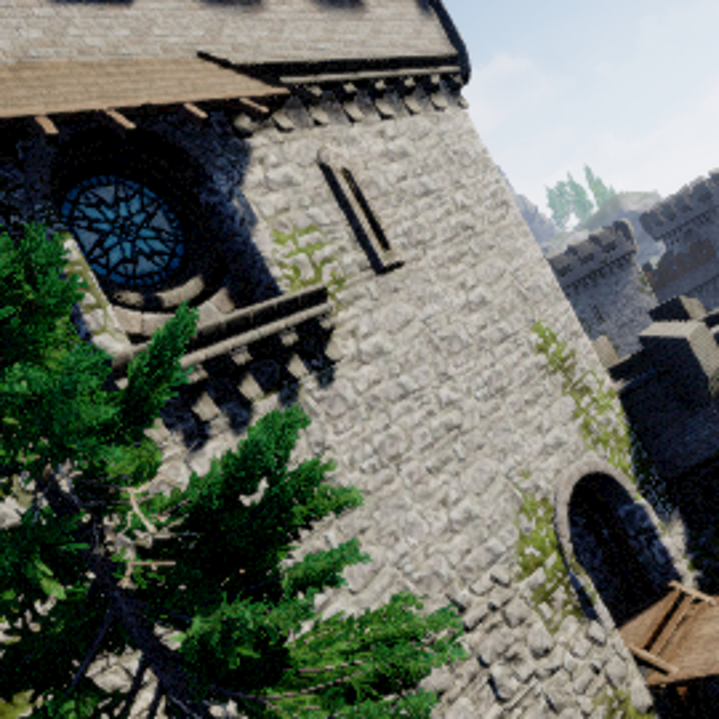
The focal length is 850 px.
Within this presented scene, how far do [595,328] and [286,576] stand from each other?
66.6 m

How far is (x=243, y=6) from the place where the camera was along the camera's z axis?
16.7 meters

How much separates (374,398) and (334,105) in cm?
643

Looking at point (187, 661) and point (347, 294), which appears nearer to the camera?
point (187, 661)

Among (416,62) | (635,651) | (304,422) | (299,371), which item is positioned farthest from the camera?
(416,62)

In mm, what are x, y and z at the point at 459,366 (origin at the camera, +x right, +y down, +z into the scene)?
(2153, 108, 17370)

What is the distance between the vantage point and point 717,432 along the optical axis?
20.6m

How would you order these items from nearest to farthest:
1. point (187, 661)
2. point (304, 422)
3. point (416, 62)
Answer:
point (187, 661) → point (304, 422) → point (416, 62)

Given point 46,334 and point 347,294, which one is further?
point 347,294

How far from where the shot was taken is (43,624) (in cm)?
849

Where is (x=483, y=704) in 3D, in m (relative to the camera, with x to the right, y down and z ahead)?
(2.14, 5.63, 14.13)

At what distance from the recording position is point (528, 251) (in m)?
20.3

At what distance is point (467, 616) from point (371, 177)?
8.89m

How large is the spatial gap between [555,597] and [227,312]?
832cm

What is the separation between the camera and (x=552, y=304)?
793 inches

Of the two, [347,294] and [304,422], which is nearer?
[304,422]

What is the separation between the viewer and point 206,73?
15084 mm

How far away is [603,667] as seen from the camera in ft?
53.2

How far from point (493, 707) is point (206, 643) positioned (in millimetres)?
7959

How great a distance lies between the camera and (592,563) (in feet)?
67.4

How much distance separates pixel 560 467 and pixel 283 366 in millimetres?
6976

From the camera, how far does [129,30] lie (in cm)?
1486

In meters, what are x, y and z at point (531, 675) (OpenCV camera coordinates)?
(3.12, 5.54, 14.98)
